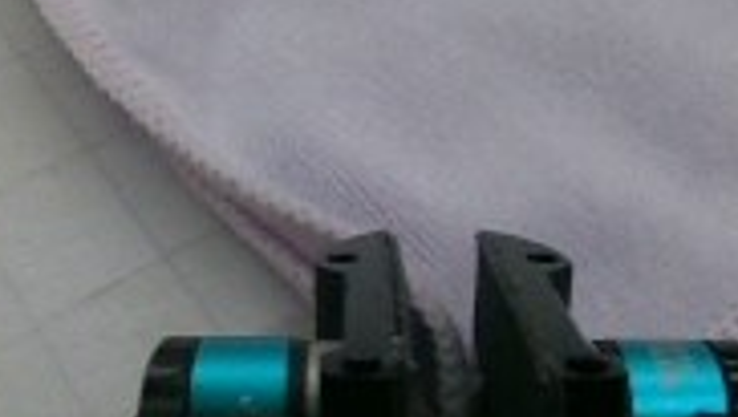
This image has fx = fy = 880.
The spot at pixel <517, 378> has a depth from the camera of 82 millimeters.
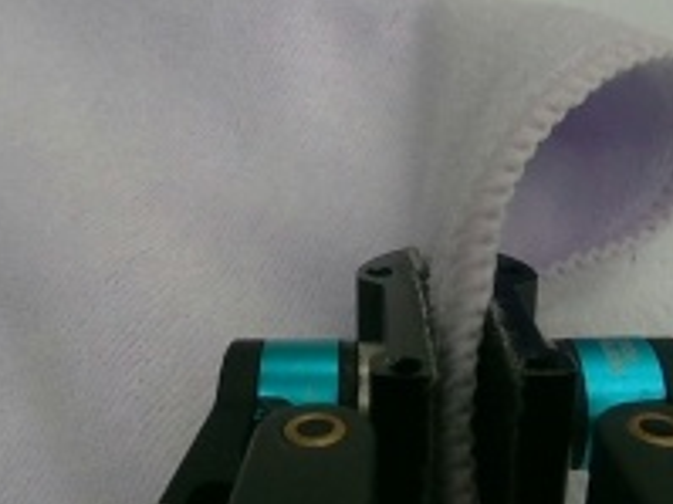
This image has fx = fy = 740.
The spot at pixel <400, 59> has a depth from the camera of 135 millimeters.
